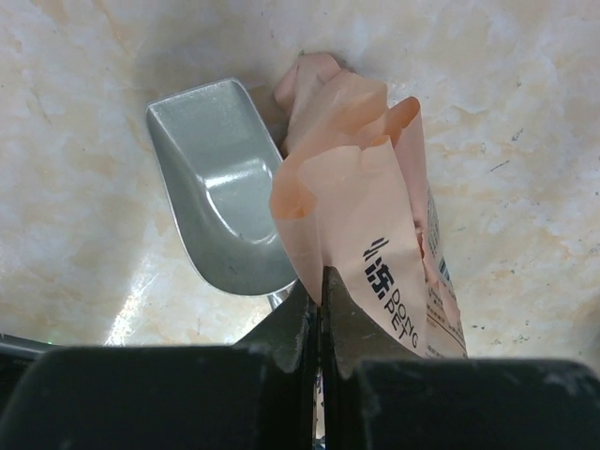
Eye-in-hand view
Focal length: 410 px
Input: What's the distance from my viewpoint to the bag @ (367, 216)?
[A] 10 cm [B] 15 cm [C] 23 cm [D] 6 cm
Output: B
Input: Which has more distance from the camera: the surface at (373, 209) or the scoop @ (217, 197)?
[A] the scoop @ (217, 197) [B] the surface at (373, 209)
Output: A
Input: Is the surface at (566, 163) or is the surface at (474, 269) the farther one from the camera?
[A] the surface at (566, 163) [B] the surface at (474, 269)
Output: B
Input: Let me know the depth of the surface at (502, 203).
[A] 19 cm [B] 31 cm [C] 50 cm
Output: B
Input: Distance from camera: which is greater, the surface at (574, 80) or the surface at (567, 283)?
[A] the surface at (567, 283) [B] the surface at (574, 80)
Output: A
Input: distance the surface at (567, 283) and the bag @ (367, 216)
[A] 54 cm [B] 19 cm [C] 32 cm [D] 11 cm
Output: C
